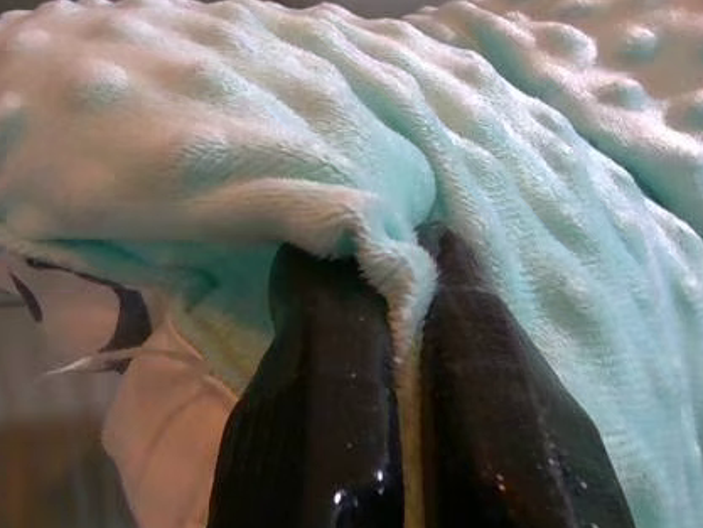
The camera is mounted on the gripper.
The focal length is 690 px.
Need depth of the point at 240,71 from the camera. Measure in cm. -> It's about 10.8 cm away.
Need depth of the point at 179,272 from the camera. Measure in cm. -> It's about 10.8 cm away.
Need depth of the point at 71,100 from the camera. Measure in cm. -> It's about 10.3 cm away.
